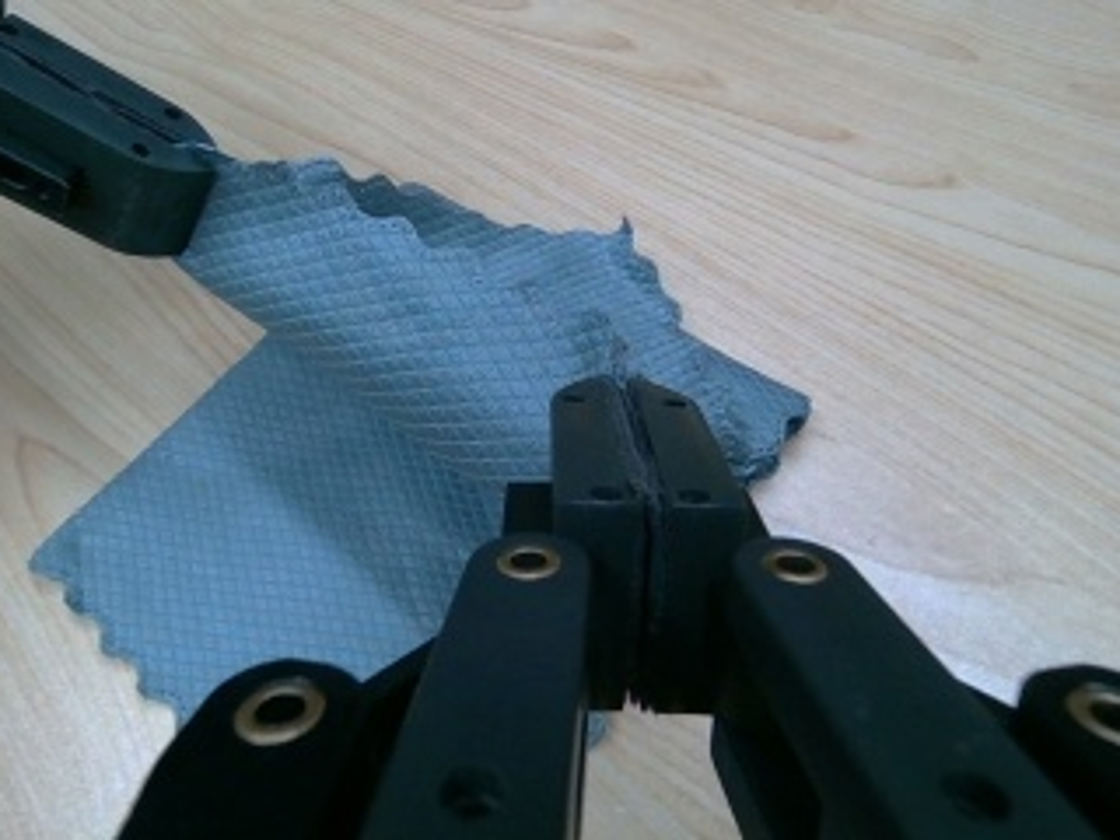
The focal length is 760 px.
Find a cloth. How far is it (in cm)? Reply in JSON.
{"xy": [271, 544], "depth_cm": 17.3}
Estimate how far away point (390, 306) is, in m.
0.112
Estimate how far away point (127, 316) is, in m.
0.216
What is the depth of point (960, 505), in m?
0.164
